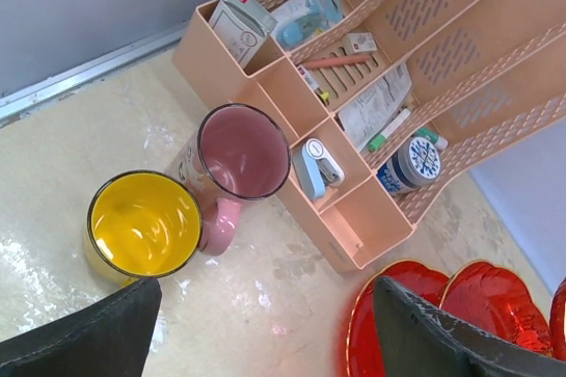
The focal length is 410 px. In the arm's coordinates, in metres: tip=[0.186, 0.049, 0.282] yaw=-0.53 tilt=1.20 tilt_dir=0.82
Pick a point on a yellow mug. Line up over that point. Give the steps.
Yellow mug: at (142, 233)
Going straight down, the gripper lands at: (130, 323)
Error right in the picture ≈ 0.001 m
Error up in the picture ≈ 0.085 m
Picture right, in the arm's axes = (cos(yaw), sin(yaw)) = (cos(-0.53), sin(-0.53)) = (0.863, -0.506)
Picture up, in the arm's axes = (-sin(yaw), cos(yaw)) = (0.506, 0.863)
Move = error right × picture right + error up × picture up = 0.001 × (0.863, -0.506) + 0.085 × (0.506, 0.863) = (0.044, 0.073) m
Target = tip + move = (0.186, 0.049) + (0.044, 0.073) = (0.230, 0.122) m
Length of the move = √(0.044² + 0.073²) = 0.085 m
Lined up to begin with (within 0.02 m)? 0.085 ≥ 0.02, so no
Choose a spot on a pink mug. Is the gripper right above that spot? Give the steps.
Pink mug: at (235, 162)
Going straight down, the gripper lands at: (130, 323)
Error right in the picture ≈ 0.081 m
Error up in the picture ≈ 0.164 m
Picture right, in the arm's axes = (cos(yaw), sin(yaw)) = (cos(-0.53), sin(-0.53)) = (0.863, -0.506)
Picture up, in the arm's axes = (-sin(yaw), cos(yaw)) = (0.506, 0.863)
Move = error right × picture right + error up × picture up = 0.081 × (0.863, -0.506) + 0.164 × (0.506, 0.863) = (0.153, 0.101) m
Target = tip + move = (0.186, 0.049) + (0.153, 0.101) = (0.339, 0.150) m
Length of the move = √(0.153² + 0.101²) = 0.183 m
Lined up (within 0.02 m)? 0.183 ≥ 0.02, so no
